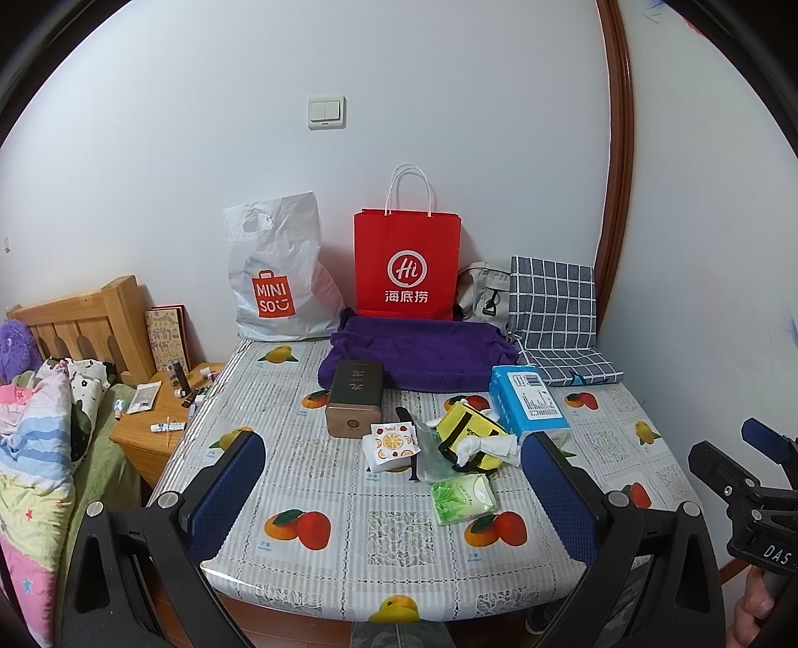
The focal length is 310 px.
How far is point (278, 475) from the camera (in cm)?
38.1
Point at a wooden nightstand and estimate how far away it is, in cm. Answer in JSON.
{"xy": [145, 439], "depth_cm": 57.3}
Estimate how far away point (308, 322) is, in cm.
64.5
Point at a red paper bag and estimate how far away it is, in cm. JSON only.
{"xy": [407, 264], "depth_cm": 65.3}
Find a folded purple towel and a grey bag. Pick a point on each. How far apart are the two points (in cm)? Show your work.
Folded purple towel: at (419, 357), depth ≈ 64.3 cm
Grey bag: at (482, 294), depth ≈ 71.3 cm
Offset in the image plane ≈ 21.6 cm
Depth offset = 71.3 − 64.3 = 7.0 cm
Total distance = √(offset in the image plane² + depth offset²) = √(21.6² + 7.0²) = 22.7 cm
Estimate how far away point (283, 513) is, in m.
0.332
